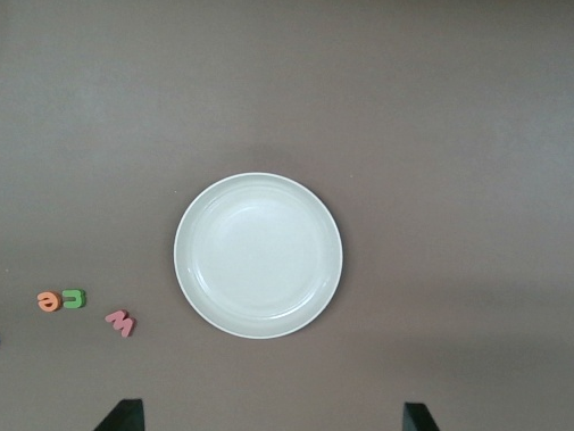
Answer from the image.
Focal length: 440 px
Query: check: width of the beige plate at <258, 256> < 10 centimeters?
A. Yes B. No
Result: B.
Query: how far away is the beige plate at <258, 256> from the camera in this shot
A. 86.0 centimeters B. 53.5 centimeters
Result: B.
